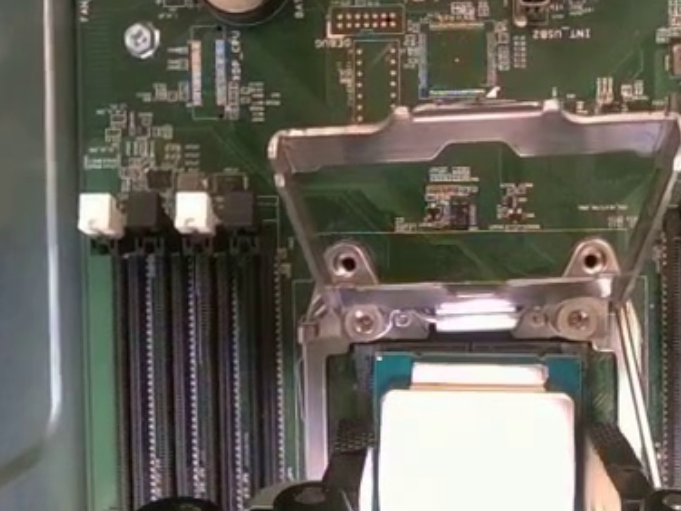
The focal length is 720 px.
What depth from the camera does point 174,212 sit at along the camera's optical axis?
162 millimetres

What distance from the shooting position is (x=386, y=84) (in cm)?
16.0

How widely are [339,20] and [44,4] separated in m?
0.065

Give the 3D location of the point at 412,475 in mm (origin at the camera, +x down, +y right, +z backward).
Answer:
(48, 16, -157)

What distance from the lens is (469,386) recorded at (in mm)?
156

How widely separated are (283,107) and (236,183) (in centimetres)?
2.0

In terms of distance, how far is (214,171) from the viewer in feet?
0.549

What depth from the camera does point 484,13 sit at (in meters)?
0.156

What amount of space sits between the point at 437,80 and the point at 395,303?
0.051 m

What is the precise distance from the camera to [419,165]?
160 mm

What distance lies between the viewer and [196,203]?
0.492 ft

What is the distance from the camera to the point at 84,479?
17.5 cm

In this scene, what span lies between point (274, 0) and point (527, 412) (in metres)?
0.106

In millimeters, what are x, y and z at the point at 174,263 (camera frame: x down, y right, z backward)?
(2, -37, -165)

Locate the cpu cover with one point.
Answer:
(477,134)
